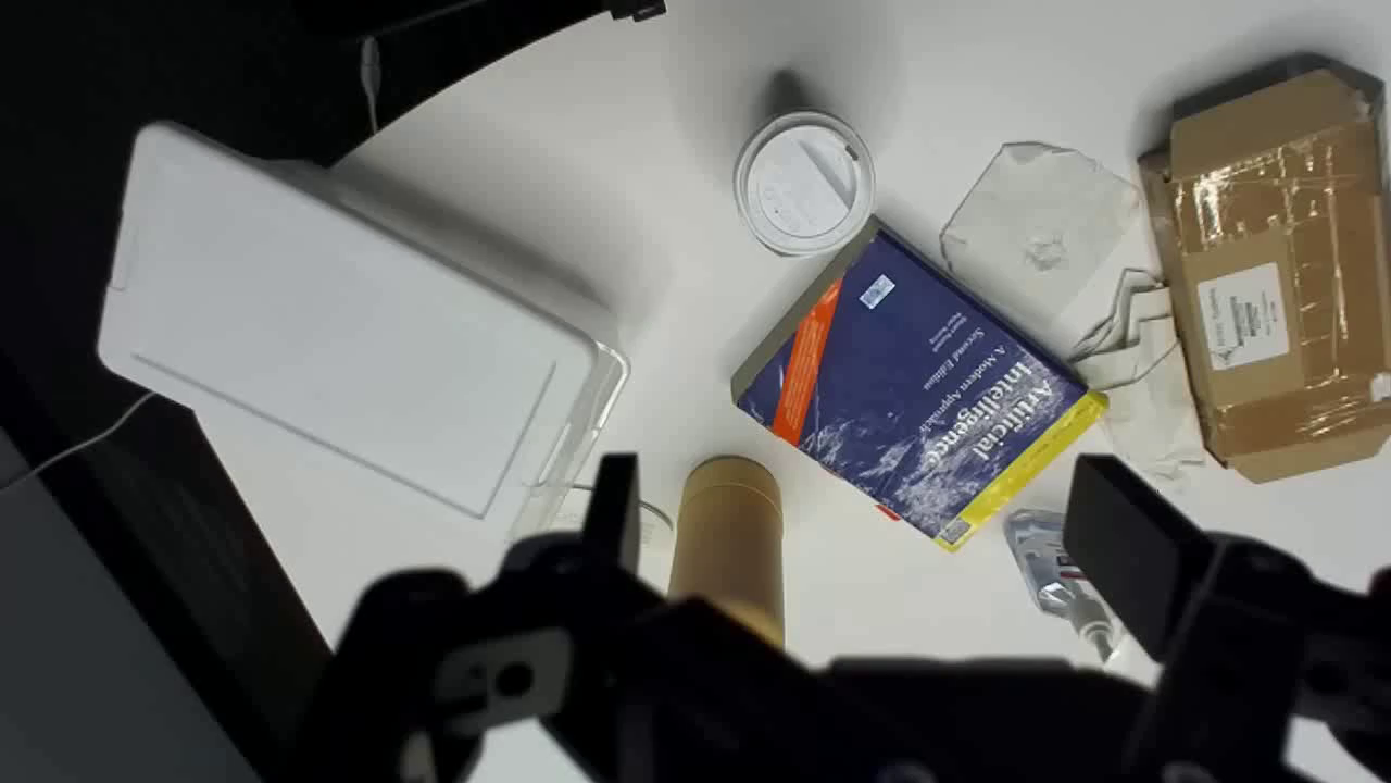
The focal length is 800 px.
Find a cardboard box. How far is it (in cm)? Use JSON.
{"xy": [1263, 181], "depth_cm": 54.9}
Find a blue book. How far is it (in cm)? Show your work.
Pixel: (895, 382)
Opposite edges: (795, 305), (1026, 481)
Apparent size = √((1026 - 795)² + (481 - 305)²) = 290 px
True size ≈ 24.6 cm
Distance from the camera = focal length × true size / apparent size = 800 × 24.6 / 290 = 67.9 cm
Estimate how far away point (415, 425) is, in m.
0.624
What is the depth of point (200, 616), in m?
2.134
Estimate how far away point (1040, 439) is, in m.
0.654
